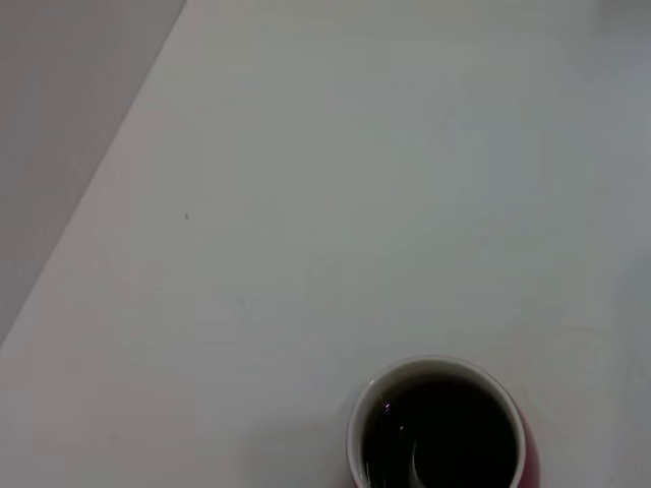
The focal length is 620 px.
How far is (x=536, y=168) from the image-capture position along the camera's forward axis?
1.436 ft

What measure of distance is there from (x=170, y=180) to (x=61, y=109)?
100mm

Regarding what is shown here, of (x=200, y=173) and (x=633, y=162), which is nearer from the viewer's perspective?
(x=633, y=162)

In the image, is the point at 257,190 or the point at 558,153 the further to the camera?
the point at 257,190

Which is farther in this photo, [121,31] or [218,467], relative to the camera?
[121,31]

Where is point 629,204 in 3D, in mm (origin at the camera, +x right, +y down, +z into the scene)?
(201, -27, 406)

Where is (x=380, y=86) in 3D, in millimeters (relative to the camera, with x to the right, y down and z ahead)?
(52, -133, 516)

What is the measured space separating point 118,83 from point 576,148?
39.0cm

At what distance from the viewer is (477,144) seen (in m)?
0.461

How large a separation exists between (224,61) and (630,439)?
17.77 inches

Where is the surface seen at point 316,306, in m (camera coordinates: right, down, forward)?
(-0.001, 0.042, 0.430)

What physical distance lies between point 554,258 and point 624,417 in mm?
104

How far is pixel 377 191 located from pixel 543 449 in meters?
0.210

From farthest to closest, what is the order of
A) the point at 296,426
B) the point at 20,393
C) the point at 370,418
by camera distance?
the point at 20,393 > the point at 296,426 > the point at 370,418

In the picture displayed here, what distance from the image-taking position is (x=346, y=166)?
0.484 metres

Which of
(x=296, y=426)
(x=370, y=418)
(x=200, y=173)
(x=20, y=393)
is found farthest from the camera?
(x=200, y=173)

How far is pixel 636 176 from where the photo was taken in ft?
1.359

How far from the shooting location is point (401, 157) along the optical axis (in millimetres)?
474

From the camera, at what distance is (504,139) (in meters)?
0.456

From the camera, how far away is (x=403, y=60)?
523 millimetres

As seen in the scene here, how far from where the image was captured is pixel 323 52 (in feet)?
1.817

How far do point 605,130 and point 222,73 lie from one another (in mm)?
331

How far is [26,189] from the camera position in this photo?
48.0 cm
